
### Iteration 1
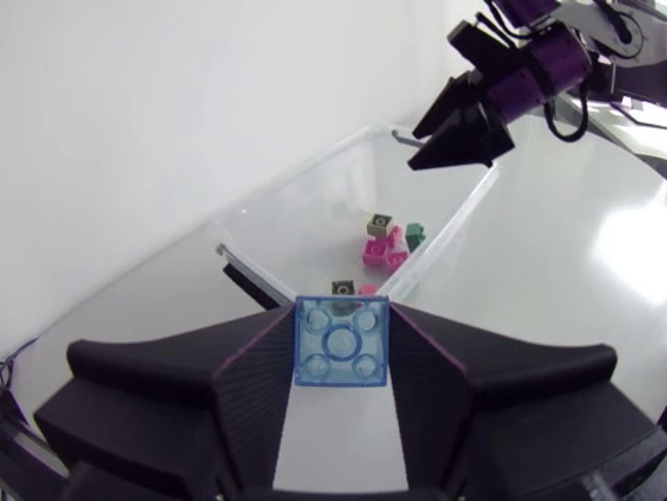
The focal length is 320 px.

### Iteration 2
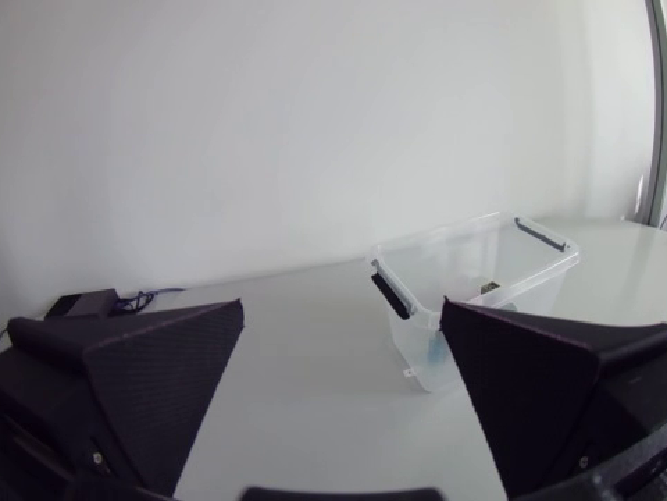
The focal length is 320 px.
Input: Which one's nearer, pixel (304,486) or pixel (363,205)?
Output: pixel (304,486)
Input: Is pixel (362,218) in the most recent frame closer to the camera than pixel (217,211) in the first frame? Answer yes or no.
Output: no
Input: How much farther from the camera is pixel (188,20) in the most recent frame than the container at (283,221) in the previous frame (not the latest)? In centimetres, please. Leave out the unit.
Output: 14.6
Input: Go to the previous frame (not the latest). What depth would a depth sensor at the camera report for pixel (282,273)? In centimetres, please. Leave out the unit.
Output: 37.9
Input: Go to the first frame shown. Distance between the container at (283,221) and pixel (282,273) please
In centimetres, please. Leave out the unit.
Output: 6.7
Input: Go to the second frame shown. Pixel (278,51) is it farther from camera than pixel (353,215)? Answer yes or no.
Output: no
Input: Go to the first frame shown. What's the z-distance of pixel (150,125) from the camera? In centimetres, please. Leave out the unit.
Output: 43.1
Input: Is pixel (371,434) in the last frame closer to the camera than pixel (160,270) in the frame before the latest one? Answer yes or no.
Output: yes
